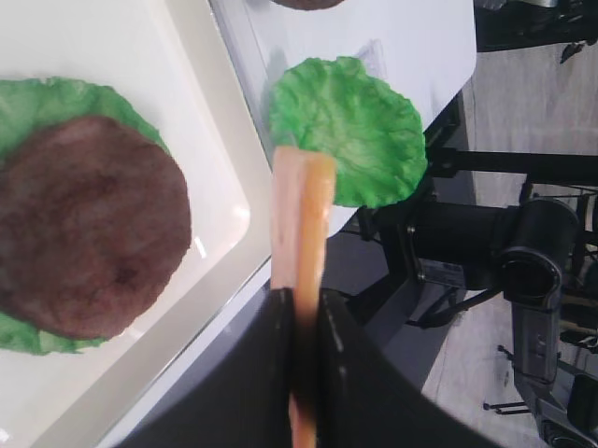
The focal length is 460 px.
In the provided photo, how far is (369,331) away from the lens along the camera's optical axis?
1.679 ft

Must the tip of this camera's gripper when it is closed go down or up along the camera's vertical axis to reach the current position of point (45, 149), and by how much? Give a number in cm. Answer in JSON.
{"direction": "up", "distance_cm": 4.8}

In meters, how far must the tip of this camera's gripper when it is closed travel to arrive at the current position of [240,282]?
0.187

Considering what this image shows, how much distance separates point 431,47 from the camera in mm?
511

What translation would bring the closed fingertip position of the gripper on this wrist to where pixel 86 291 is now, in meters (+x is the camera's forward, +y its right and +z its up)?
(0.067, -0.088, -0.008)

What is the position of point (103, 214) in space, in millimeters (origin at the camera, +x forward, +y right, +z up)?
(190, -81, -4)

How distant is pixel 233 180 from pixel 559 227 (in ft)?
1.085

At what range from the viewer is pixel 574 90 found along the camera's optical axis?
13.750ft

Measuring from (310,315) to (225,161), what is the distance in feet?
0.677

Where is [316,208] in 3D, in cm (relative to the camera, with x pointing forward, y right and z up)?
(10.0, 0.4, -0.1)

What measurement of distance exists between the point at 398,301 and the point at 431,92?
243mm

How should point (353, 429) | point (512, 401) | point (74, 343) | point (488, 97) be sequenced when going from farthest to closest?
point (512, 401) > point (488, 97) > point (74, 343) > point (353, 429)

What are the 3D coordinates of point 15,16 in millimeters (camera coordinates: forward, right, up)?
(195, -121, 79)

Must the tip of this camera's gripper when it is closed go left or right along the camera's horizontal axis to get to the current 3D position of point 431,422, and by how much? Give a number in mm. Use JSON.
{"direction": "right", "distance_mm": 17}

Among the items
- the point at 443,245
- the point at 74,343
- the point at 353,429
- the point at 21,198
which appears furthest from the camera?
the point at 443,245

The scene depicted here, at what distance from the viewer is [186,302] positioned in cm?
28.3

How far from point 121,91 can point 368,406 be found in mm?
215

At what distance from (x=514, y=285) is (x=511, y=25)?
41.98 inches

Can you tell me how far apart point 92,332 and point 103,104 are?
9.9cm

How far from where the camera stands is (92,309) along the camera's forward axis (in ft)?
0.625

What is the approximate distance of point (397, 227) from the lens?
0.491 m

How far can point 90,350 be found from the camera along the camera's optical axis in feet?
0.786

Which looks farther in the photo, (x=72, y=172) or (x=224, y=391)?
(x=72, y=172)

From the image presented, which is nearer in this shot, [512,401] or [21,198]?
[21,198]

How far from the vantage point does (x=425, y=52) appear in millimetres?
502

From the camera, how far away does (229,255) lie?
1.007 feet

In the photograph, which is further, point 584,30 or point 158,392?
point 584,30
